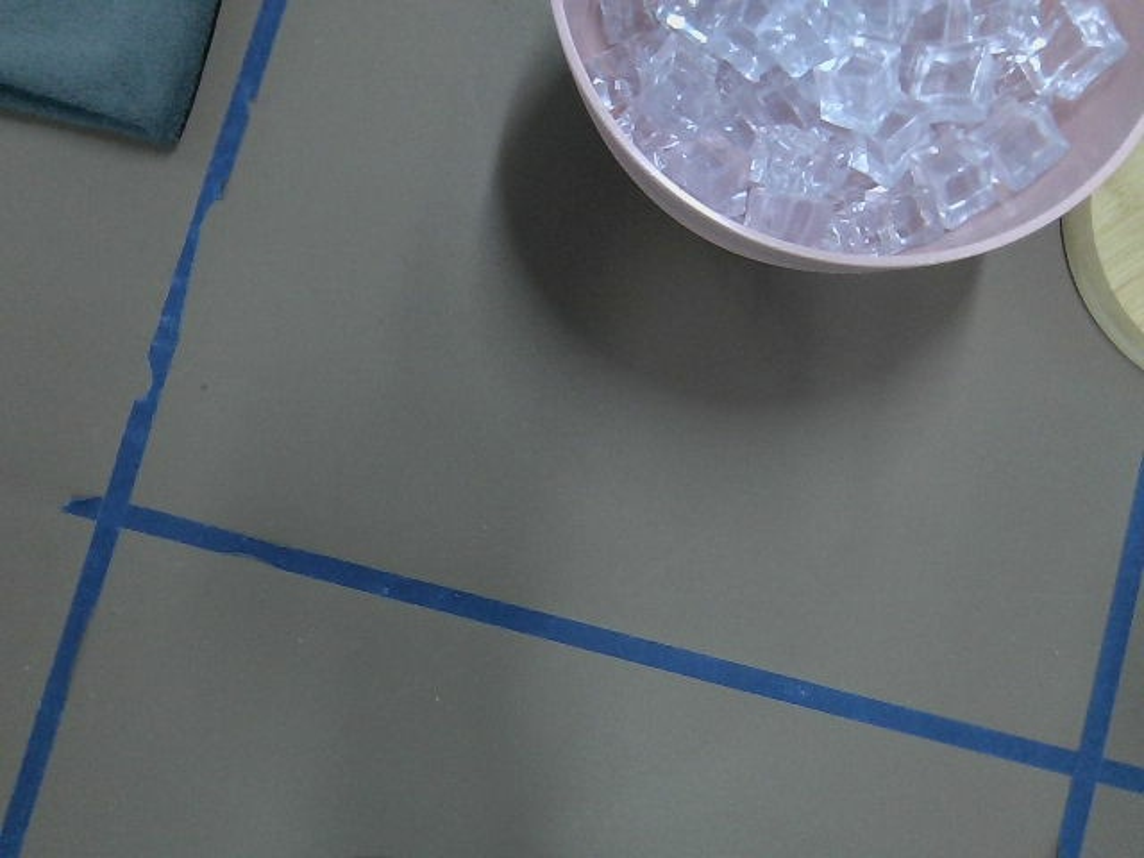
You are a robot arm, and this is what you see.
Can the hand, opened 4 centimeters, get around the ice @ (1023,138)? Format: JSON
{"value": true}

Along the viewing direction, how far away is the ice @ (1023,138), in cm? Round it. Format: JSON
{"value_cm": 29}

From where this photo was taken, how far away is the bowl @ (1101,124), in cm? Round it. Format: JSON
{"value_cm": 27}

